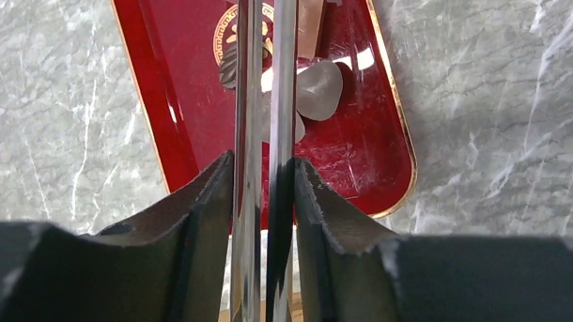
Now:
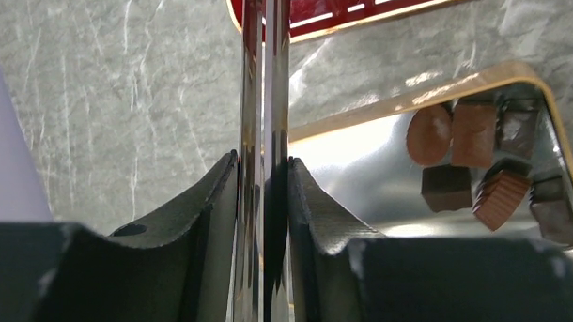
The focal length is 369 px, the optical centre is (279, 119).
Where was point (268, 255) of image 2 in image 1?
moved
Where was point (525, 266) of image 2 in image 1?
on the gripper
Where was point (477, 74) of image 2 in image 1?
hidden
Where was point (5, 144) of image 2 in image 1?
out of view
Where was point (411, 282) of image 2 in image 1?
on the gripper
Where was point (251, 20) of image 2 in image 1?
hidden
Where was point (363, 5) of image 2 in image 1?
hidden
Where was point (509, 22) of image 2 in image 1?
[420, 229]
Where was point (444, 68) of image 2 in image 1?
hidden
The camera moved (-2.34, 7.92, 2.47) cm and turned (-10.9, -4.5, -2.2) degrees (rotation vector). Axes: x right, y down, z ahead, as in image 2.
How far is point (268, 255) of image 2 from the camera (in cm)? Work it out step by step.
Match in image 1: it moved, so can't triangulate
Estimated depth ≈ 12.6 cm
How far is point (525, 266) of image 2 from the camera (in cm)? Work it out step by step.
Match in image 1: it moves with the camera, so can't triangulate
Estimated depth ≈ 3.2 cm
